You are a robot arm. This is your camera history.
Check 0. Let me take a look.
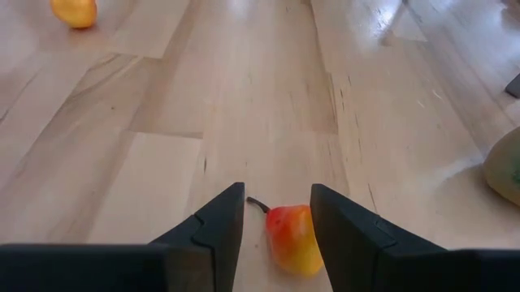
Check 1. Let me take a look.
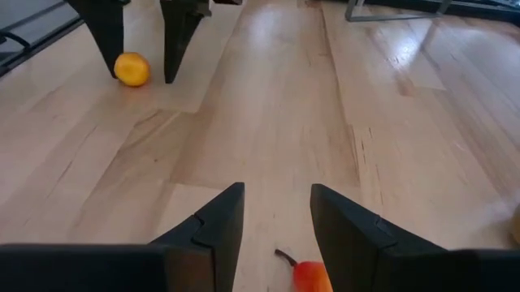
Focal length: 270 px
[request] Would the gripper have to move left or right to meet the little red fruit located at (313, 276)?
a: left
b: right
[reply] b: right
